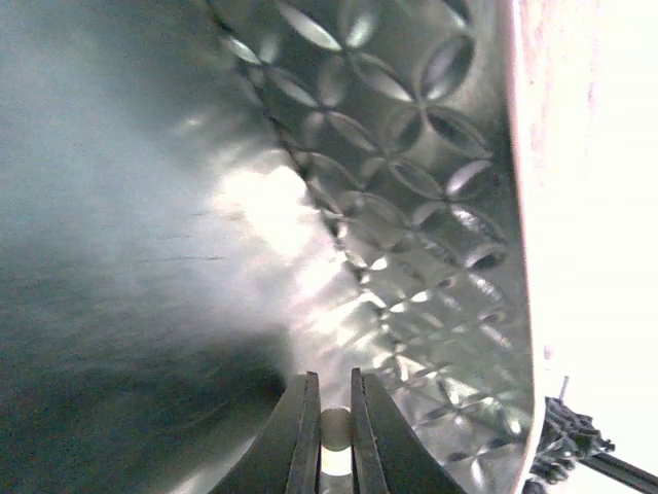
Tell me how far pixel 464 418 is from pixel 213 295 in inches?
3.11

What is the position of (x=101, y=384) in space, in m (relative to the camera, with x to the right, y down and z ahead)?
(-0.037, 0.021, 0.064)

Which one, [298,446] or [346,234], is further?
[346,234]

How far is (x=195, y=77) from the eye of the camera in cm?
6.7

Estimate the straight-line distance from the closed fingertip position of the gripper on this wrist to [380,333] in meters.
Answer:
0.03

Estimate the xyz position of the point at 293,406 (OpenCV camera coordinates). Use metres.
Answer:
(-0.007, 0.029, 0.076)

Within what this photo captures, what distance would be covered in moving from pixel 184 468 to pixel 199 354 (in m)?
0.02

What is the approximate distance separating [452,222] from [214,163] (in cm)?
4.3

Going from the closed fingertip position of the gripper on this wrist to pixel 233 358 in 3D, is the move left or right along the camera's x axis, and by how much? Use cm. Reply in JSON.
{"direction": "left", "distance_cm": 2.1}

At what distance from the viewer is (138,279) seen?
6.5cm

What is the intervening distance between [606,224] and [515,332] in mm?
476

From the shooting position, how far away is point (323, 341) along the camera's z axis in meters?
0.10

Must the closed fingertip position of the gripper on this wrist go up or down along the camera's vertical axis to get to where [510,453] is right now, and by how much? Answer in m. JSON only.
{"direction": "down", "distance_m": 0.017}

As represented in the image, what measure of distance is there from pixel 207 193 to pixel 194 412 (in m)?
0.04

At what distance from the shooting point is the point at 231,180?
74 millimetres

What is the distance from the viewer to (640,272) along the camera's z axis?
0.48 metres

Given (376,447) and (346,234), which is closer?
(376,447)

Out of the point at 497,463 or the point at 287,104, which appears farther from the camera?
the point at 497,463

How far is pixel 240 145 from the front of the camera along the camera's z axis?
0.244 ft

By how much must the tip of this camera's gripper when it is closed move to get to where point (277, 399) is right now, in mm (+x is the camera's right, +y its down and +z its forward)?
(-14, 1, 1)

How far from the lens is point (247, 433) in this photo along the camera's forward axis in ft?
0.30

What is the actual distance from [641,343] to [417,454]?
2.100 ft

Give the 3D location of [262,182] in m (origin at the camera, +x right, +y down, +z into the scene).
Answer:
(-0.014, -0.013, 0.079)

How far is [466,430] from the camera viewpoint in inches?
4.34

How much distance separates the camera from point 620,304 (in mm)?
521
